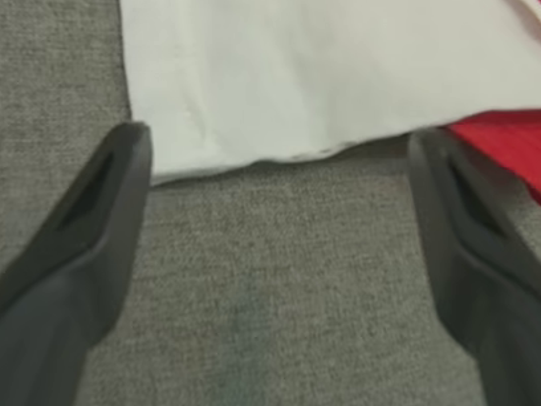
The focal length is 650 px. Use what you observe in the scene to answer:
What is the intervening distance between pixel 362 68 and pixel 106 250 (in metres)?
0.100

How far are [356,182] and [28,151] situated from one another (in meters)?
0.080

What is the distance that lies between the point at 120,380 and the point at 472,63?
0.119 meters

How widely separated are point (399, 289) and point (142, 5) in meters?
0.094

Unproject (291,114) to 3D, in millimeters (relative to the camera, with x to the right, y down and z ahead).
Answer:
(5, -22, 161)

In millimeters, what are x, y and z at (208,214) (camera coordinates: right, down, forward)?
(-14, 2, 149)

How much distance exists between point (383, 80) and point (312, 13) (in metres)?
0.026

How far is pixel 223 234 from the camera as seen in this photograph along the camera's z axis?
0.149 meters

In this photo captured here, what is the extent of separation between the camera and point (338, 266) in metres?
0.160

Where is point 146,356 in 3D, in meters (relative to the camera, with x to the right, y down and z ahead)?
(-0.025, 0.030, 0.135)

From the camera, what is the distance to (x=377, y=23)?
171mm

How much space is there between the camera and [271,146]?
0.515 feet

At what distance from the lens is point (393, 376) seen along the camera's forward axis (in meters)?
0.157

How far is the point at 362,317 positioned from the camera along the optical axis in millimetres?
158

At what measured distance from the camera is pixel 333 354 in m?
0.153

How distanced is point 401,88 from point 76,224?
0.105m

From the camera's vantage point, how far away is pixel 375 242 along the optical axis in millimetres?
166

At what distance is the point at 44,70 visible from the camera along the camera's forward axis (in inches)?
5.57
